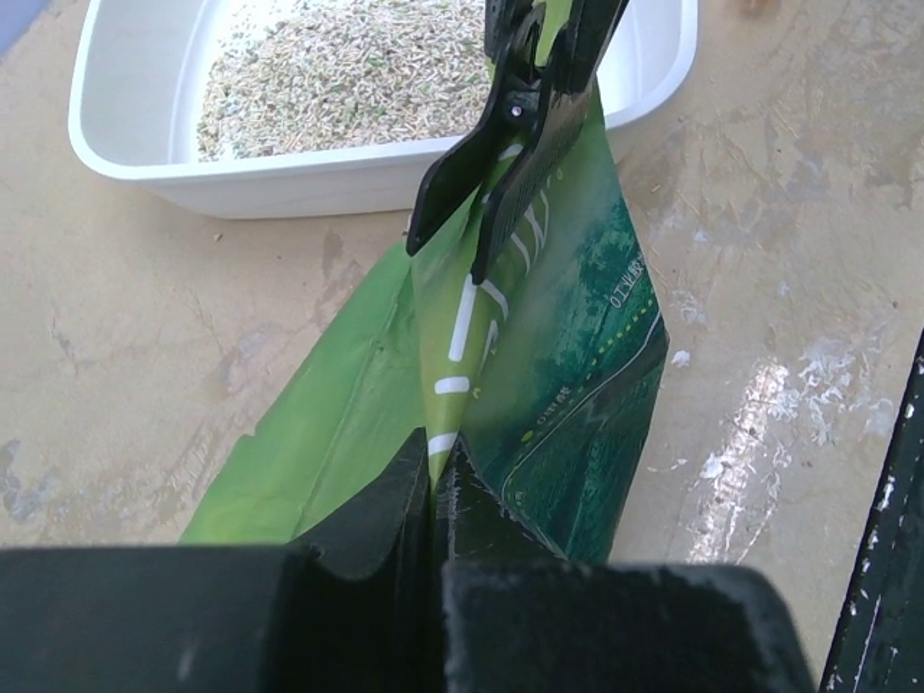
In this image, the depth of the white litter box at pixel [289, 186] is roughly 31.3 centimeters.
In the left-right direction, the white litter box at pixel [289, 186] is displaced from the claw by 9.2 centimeters to the left.
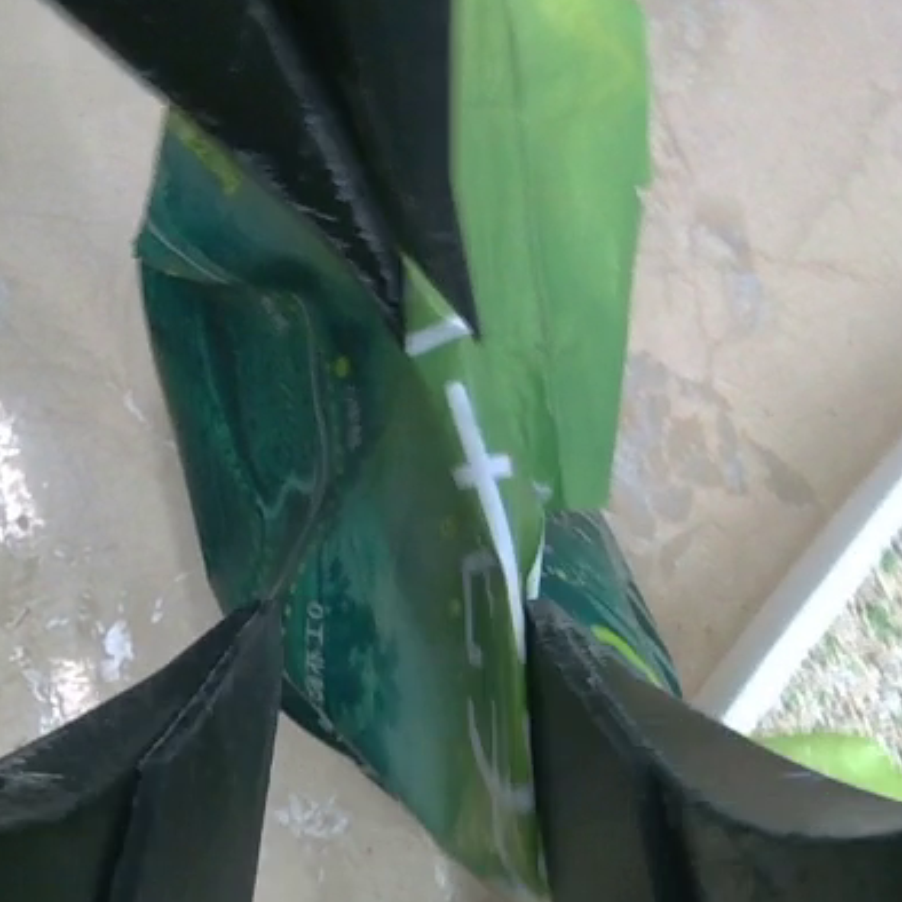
In this image, the depth of the bag at pixel [390, 465] is roughly 16.5 centimeters.
In the left-right direction, the bag at pixel [390, 465] is displaced from the claw by 0.2 centimeters to the left.
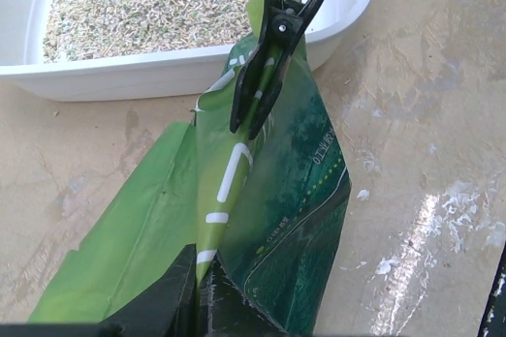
In this image, the depth of the green bag at pixel [290, 185] is roughly 18.4 centimeters.
In the left-right direction, the green bag at pixel [290, 185] is displaced from the claw by 4.1 centimeters to the right.
